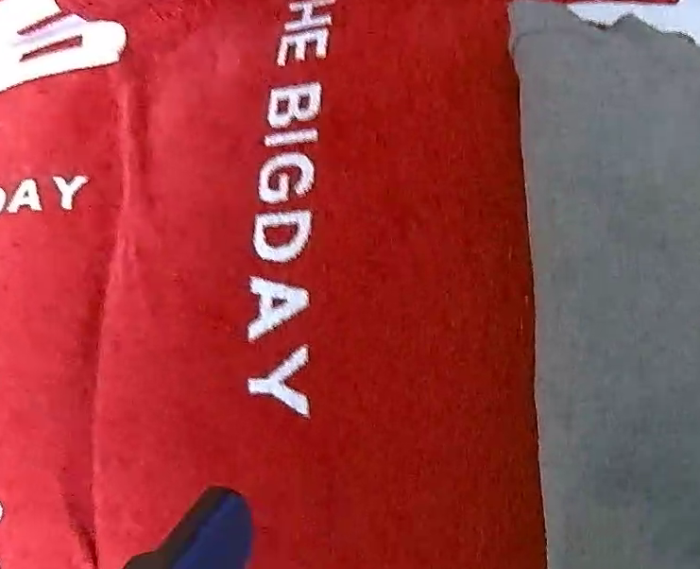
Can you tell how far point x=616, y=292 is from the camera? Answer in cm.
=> roughly 19.4 cm
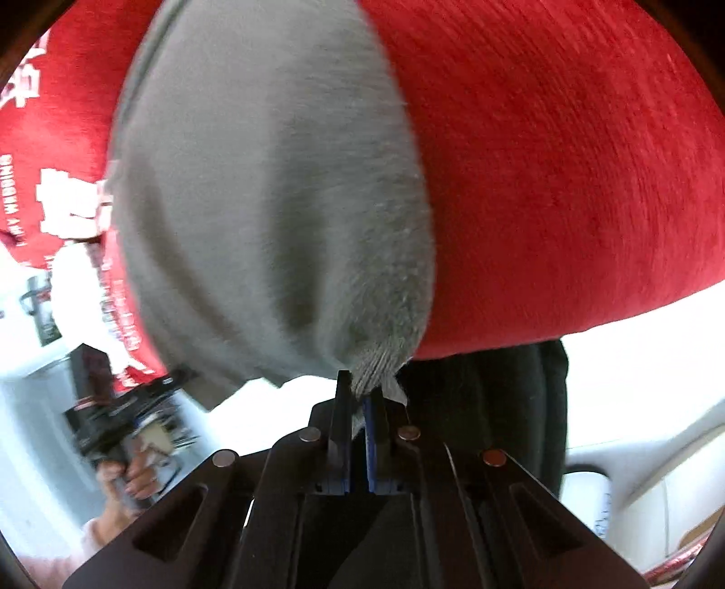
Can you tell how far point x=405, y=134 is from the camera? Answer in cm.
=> roughly 8.0 cm
